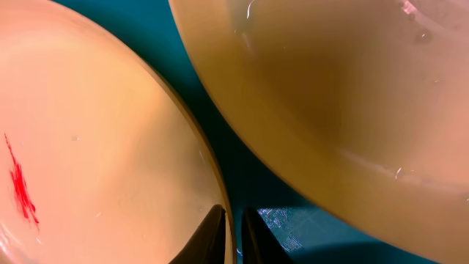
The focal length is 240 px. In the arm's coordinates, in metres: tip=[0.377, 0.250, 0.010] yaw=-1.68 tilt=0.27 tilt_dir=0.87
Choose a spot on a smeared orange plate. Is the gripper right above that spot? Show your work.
Smeared orange plate: pixel (95, 147)
Going straight down, the gripper lands at: (236, 205)
Offset right in the picture ≈ -0.070 m
Offset up in the picture ≈ 0.022 m
Picture right, in the arm's axes = (cos(yaw), sin(yaw)) = (cos(-1.68), sin(-1.68)) = (-0.109, -0.994)
Picture up, in the arm's axes = (-sin(yaw), cos(yaw)) = (0.994, -0.109)
Move = offset right × picture right + offset up × picture up = -0.070 × (-0.109, -0.994) + 0.022 × (0.994, -0.109) = (0.029, 0.067) m
Goal = tip + move = (0.377, 0.250) + (0.029, 0.067) = (0.406, 0.317) m
Length of the move = √(0.029² + 0.067²) = 0.073 m
Lined up (within 0.02 m)? 0.073 ≥ 0.02, so no
